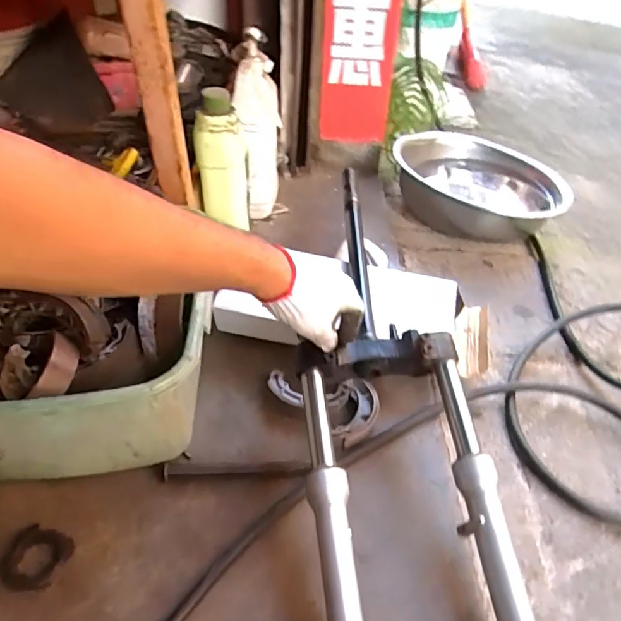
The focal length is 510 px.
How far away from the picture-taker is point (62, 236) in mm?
300

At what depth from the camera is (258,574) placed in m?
0.479

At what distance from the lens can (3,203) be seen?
272mm

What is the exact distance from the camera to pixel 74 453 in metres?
0.511

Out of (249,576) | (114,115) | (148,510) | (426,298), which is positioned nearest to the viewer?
(249,576)

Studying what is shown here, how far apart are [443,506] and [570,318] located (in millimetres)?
418

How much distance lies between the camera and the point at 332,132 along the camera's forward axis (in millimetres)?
1150

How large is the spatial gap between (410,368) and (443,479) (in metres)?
0.140

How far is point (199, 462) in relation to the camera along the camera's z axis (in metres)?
0.583

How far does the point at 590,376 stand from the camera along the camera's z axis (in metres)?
0.764

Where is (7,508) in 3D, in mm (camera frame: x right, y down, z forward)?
(-333, 219, 537)

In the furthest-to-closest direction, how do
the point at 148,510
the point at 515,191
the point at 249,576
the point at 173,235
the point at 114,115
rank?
the point at 515,191 → the point at 114,115 → the point at 148,510 → the point at 249,576 → the point at 173,235

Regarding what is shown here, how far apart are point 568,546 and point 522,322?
392mm

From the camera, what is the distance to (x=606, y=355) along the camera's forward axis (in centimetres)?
81.6

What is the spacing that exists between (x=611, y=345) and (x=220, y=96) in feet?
2.355

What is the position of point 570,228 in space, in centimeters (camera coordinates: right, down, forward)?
(59.6, -17.9, 118.9)

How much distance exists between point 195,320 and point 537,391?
1.602ft

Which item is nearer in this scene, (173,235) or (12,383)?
(173,235)

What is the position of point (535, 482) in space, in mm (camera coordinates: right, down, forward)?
(280, 216, 602)

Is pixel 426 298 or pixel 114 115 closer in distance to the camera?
pixel 426 298

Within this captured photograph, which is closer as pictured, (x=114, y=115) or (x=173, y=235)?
(x=173, y=235)

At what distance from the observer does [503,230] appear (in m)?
0.985

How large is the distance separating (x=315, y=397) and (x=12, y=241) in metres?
0.341
